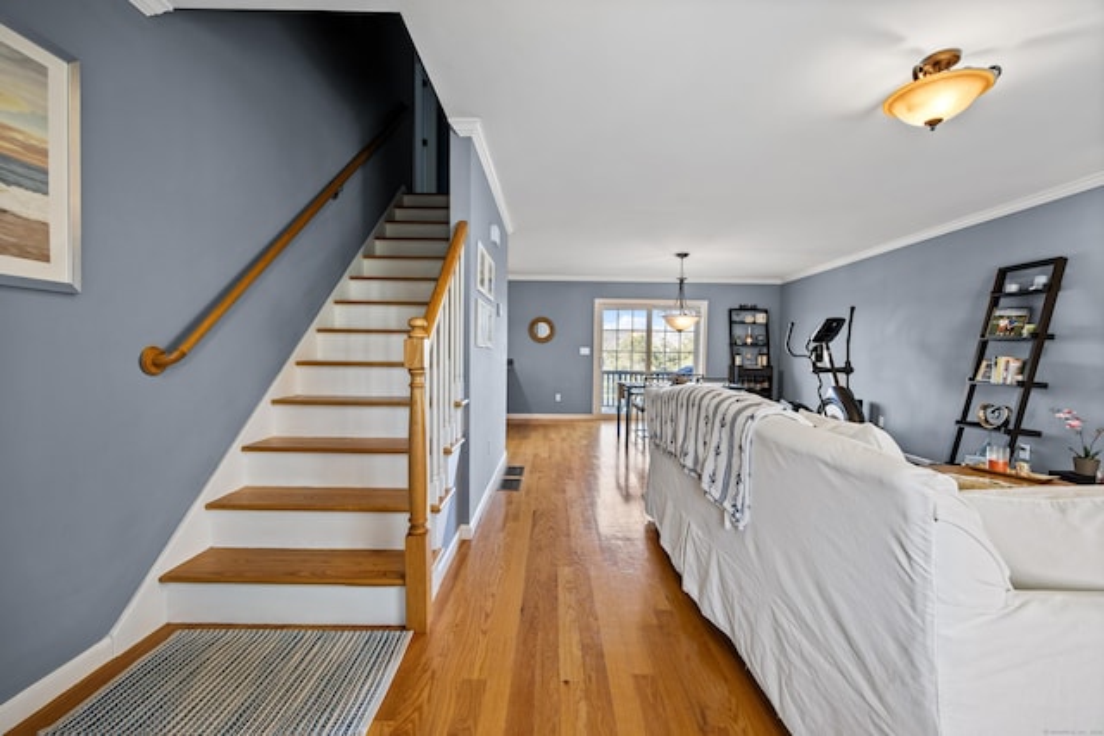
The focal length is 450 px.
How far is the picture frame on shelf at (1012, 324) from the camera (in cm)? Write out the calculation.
Endpoints: (988, 323), (1033, 323)
Real size ≈ 36.9 cm
Size in pixels = 1033 − 988 = 45 px
Depth = focal length × real size / size in pixels = 450 × 36.9 / 45 = 369.0 cm
